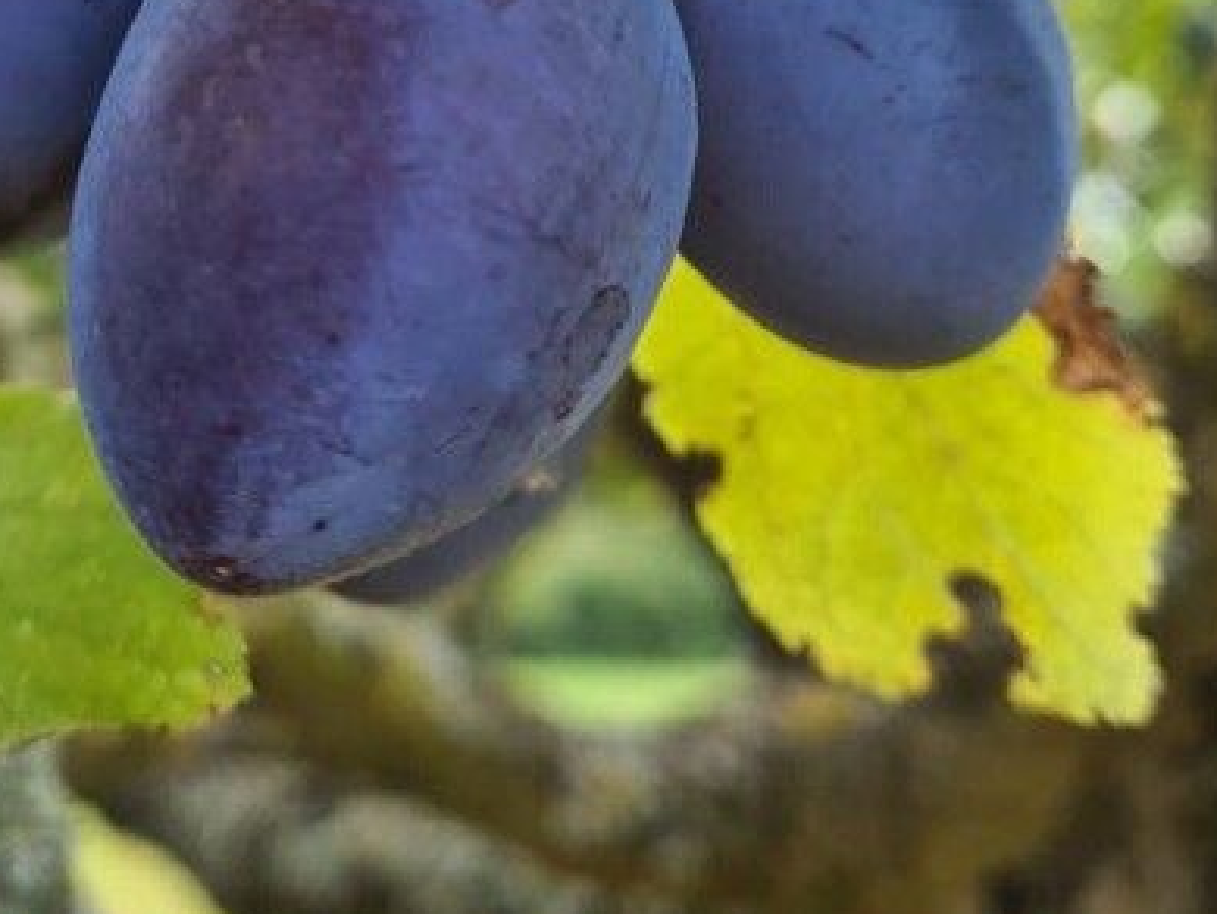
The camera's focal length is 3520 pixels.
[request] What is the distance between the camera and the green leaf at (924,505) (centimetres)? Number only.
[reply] 25.8
